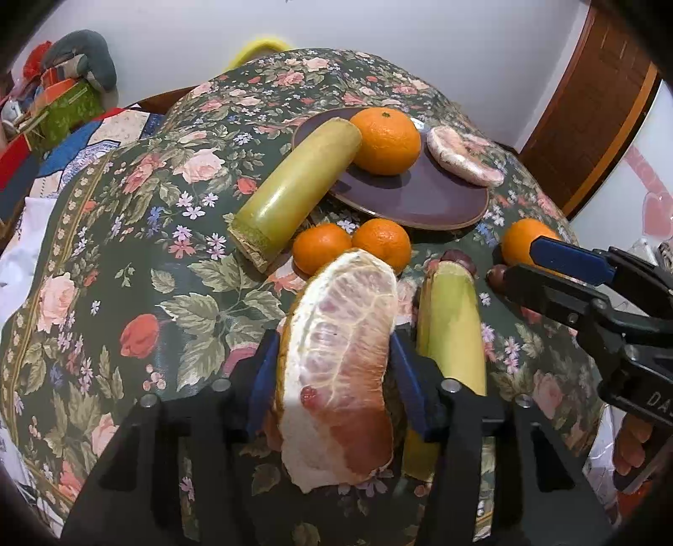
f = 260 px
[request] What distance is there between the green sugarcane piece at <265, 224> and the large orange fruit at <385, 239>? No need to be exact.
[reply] about 3 inches
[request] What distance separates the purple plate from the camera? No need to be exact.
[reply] about 8 inches
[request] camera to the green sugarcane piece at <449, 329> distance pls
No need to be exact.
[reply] about 4 inches
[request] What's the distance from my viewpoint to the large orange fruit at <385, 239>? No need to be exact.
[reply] about 6 inches
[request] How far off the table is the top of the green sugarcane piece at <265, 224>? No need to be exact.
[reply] about 2 inches
